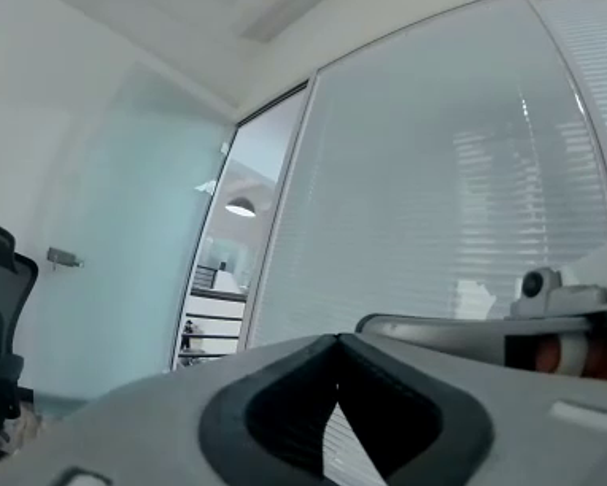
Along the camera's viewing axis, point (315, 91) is 116 cm out.
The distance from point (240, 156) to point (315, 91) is 123 cm.
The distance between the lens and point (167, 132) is 157 cm.
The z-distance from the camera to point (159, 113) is 151 cm.
